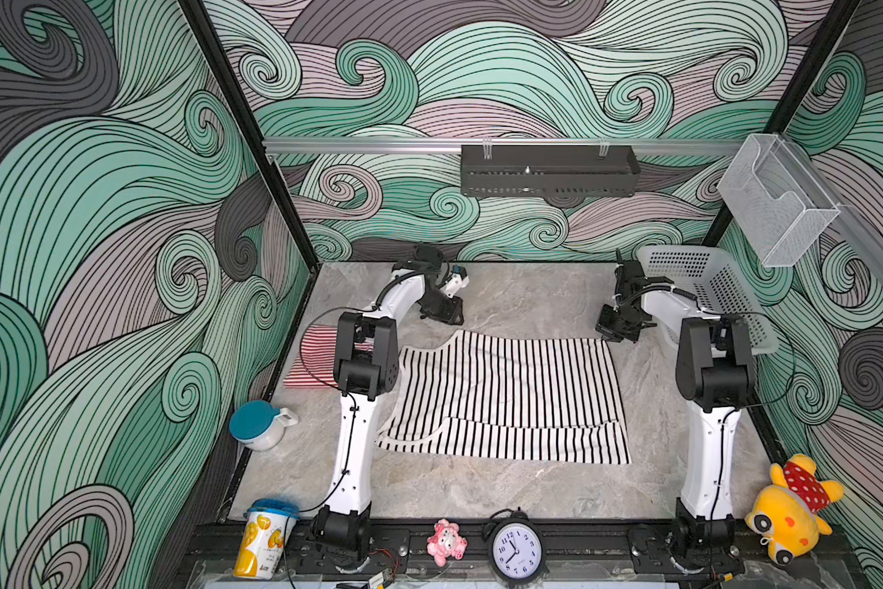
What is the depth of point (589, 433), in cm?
88.7
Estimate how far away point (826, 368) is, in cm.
81.7
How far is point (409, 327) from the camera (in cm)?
108.1
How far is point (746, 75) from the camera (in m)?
0.862
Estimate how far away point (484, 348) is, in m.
1.038
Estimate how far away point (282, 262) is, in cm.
111.4
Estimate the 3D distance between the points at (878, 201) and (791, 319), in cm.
29.6
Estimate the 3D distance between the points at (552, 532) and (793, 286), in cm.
74.3
